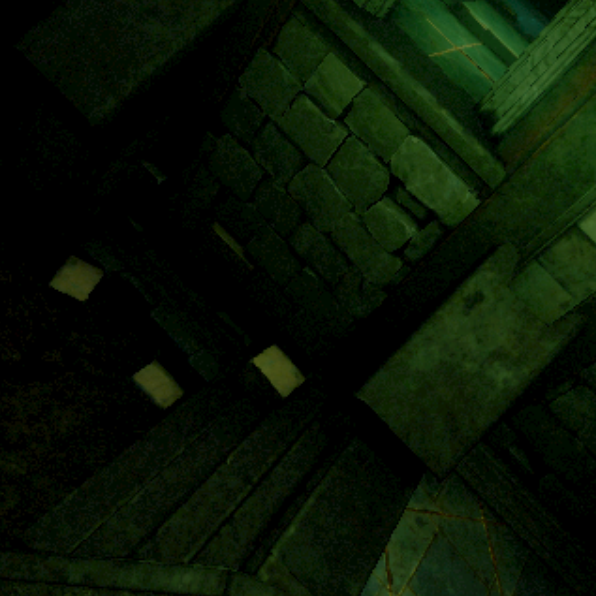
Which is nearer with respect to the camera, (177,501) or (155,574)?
(155,574)

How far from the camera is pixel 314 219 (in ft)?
18.8

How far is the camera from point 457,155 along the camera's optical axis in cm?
478

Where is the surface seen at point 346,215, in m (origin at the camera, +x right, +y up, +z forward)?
(0.47, 0.78, 5.48)

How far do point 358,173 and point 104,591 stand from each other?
362 centimetres

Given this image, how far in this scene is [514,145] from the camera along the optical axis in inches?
181

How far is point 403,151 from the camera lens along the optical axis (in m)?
4.98

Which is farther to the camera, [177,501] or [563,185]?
[177,501]

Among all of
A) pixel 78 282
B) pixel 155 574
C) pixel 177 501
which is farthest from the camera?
pixel 78 282

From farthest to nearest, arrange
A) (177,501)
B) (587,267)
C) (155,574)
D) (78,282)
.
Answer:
(78,282)
(177,501)
(587,267)
(155,574)

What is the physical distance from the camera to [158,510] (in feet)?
16.1

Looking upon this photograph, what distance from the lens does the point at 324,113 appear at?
17.0 ft

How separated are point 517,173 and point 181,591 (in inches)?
146

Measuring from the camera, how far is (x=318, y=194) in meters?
5.57

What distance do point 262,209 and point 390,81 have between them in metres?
1.88

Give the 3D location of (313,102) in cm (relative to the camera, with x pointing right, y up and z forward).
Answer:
(15, 173, 520)

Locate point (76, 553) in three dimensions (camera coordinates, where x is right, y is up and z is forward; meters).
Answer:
(-1.48, -1.72, 4.46)

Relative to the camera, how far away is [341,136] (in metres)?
5.18

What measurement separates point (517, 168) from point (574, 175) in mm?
438

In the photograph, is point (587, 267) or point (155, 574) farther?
point (587, 267)

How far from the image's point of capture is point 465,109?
4.97 m

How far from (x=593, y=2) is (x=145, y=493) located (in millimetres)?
5098

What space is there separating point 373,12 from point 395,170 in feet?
4.72
